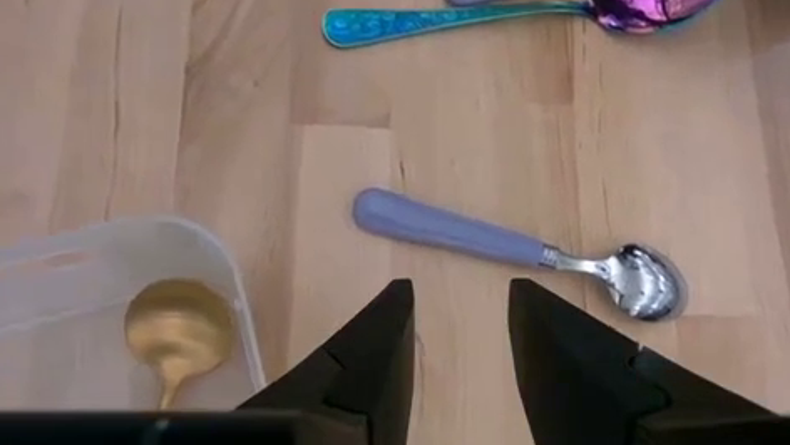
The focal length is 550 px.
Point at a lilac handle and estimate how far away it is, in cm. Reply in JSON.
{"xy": [504, 250], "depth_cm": 24.2}
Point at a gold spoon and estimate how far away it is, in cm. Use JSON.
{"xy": [174, 327], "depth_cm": 19.7}
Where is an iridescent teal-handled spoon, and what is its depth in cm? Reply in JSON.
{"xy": [524, 4], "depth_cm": 27.5}
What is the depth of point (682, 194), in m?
0.272
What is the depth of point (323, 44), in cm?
25.3
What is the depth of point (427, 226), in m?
0.237
